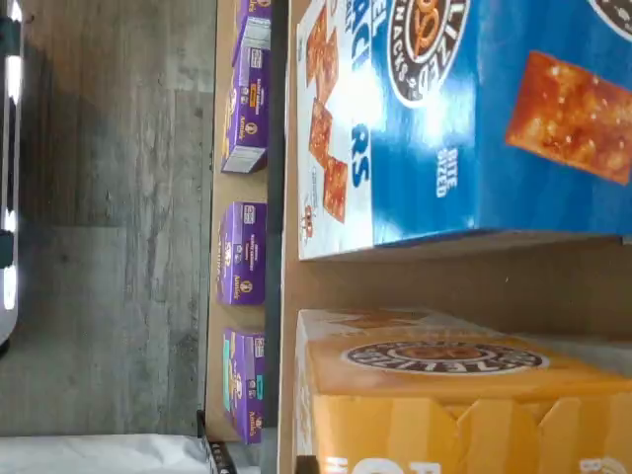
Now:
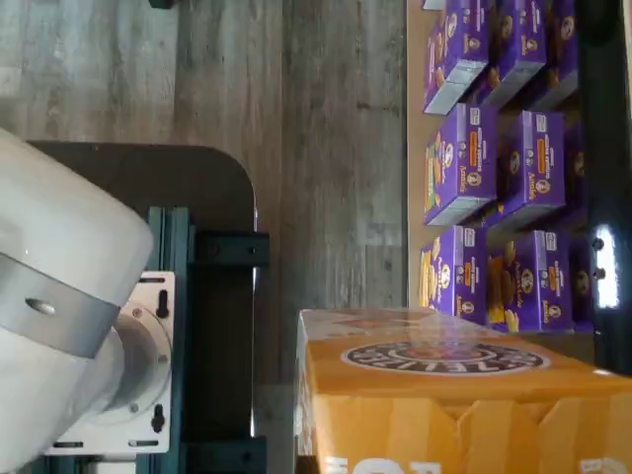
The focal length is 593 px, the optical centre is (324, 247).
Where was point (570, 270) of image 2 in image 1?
hidden
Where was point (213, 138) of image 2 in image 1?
out of view
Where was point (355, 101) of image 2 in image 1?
out of view
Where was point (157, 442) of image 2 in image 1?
out of view
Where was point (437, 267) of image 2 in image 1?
[231, 96]
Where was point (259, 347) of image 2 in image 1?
[54, 188]
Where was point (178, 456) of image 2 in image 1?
out of view
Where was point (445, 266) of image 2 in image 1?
[234, 90]
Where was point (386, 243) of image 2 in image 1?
[197, 89]
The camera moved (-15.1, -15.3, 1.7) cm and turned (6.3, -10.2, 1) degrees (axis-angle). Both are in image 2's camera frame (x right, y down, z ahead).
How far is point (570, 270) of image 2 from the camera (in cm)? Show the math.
In image 1: hidden, so can't triangulate
Estimated depth ≈ 84.4 cm
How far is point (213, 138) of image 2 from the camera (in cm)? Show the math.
In image 1: out of view, so can't triangulate
Estimated depth ≈ 110.9 cm
